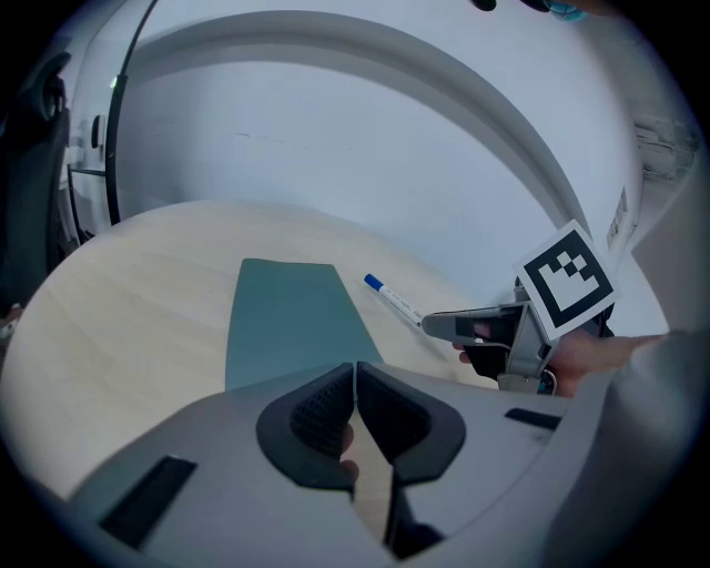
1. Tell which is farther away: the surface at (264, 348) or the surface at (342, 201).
The surface at (342, 201)
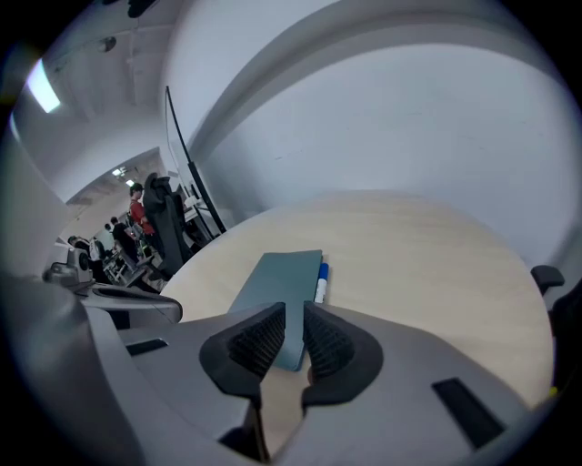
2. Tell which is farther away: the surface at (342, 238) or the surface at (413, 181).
The surface at (413, 181)
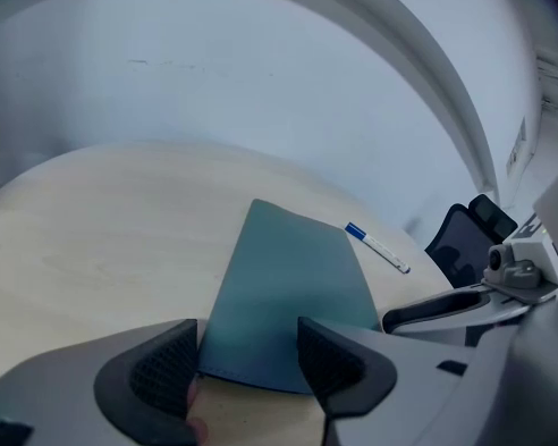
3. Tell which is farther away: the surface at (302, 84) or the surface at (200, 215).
The surface at (302, 84)
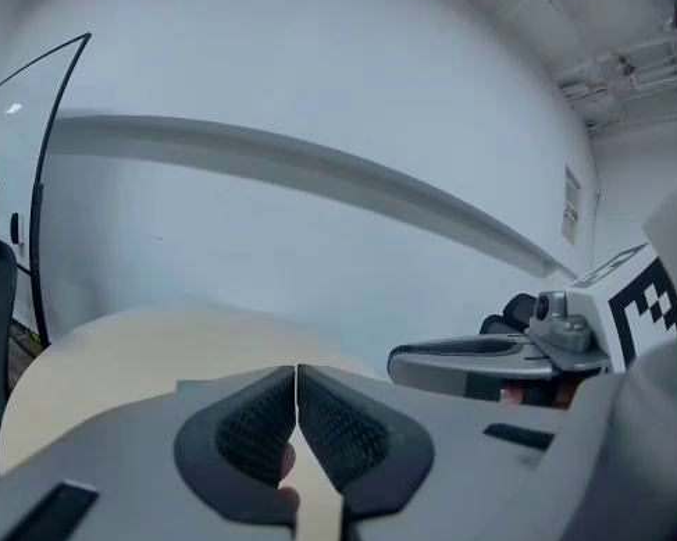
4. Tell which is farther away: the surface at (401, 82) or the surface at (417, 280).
The surface at (417, 280)
